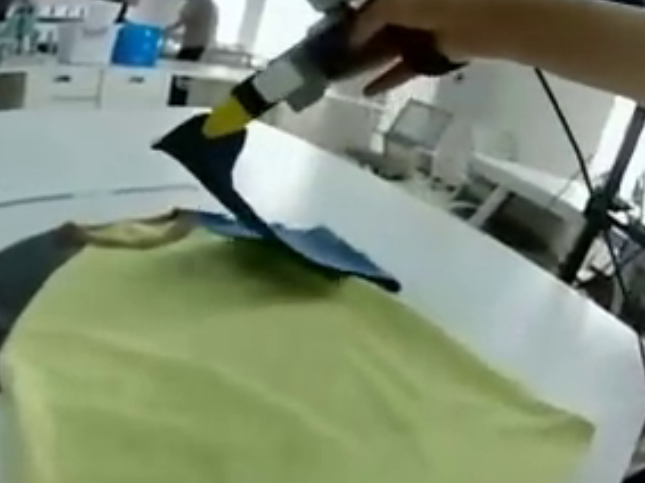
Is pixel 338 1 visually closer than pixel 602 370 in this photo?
Yes

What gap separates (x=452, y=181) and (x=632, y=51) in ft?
10.191

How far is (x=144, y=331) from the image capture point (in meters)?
0.301

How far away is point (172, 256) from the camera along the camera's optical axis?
1.352 feet

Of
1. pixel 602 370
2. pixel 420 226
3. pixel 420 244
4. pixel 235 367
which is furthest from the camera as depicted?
pixel 420 226

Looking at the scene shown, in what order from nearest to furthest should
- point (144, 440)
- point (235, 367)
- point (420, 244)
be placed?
point (144, 440)
point (235, 367)
point (420, 244)

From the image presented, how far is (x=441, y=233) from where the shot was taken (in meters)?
0.721

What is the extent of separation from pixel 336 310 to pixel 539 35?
0.860 feet

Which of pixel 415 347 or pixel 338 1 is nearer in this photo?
pixel 338 1

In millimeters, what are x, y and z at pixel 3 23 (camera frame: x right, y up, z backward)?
(-3269, 2612, -4030)

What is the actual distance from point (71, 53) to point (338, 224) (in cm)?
219.8

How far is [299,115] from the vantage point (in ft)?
10.771

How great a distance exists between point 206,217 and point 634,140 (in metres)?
0.852

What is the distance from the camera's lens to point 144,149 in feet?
2.484

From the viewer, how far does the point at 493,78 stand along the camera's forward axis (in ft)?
15.182

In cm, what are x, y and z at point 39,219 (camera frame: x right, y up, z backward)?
(-28.1, 3.6, -43.1)

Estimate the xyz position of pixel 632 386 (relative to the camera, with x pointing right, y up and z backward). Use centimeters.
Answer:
(35.4, -13.9, -44.8)

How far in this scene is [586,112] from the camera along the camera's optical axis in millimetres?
4069

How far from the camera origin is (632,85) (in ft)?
0.753

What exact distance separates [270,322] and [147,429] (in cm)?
14.2

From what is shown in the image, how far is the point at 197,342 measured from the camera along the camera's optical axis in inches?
12.02

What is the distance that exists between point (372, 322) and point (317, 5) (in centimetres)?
24.7

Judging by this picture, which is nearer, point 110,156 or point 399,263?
point 399,263
